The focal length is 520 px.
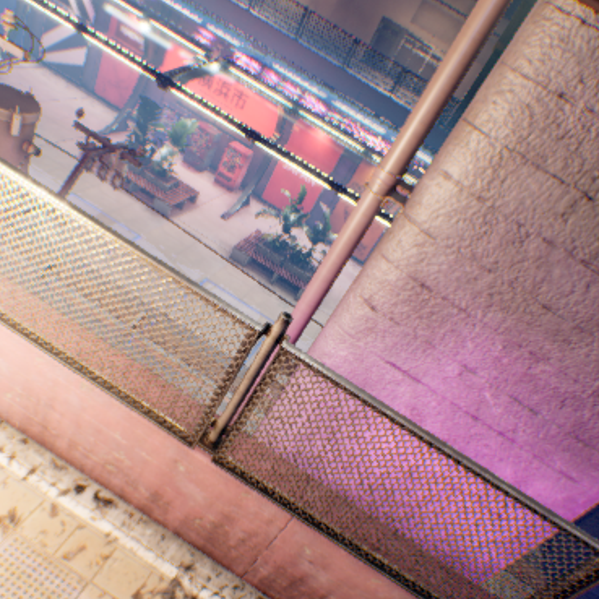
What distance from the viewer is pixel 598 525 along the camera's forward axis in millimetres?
15504

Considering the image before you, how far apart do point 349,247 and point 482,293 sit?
1269 mm

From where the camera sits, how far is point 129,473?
4008 mm

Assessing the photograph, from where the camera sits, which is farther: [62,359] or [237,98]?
[237,98]

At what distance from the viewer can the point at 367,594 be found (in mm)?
3735

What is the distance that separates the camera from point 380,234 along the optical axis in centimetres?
2639

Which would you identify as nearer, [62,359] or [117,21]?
[62,359]

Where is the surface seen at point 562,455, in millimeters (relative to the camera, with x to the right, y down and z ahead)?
(2341, 1422, 4678)

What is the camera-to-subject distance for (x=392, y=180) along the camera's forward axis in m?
4.64

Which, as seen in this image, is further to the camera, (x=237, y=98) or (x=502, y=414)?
(x=237, y=98)

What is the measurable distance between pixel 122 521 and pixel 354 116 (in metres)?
16.5

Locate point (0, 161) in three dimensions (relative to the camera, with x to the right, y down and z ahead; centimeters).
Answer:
(-184, -83, 319)

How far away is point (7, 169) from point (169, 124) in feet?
83.8

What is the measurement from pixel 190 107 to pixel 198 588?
26.3 metres

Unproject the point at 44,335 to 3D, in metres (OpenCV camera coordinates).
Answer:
(-1.86, 0.27, 3.65)

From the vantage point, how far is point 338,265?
5.07 m

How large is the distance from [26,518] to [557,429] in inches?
176

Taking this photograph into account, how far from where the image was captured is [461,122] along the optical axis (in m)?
4.15

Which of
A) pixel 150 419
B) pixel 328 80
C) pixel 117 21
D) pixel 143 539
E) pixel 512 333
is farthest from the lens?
pixel 117 21

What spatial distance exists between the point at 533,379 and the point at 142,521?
3522 millimetres

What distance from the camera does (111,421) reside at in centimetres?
383

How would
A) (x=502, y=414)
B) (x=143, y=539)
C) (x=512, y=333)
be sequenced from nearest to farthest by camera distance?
(x=143, y=539) < (x=512, y=333) < (x=502, y=414)

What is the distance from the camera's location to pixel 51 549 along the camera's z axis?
11.8ft
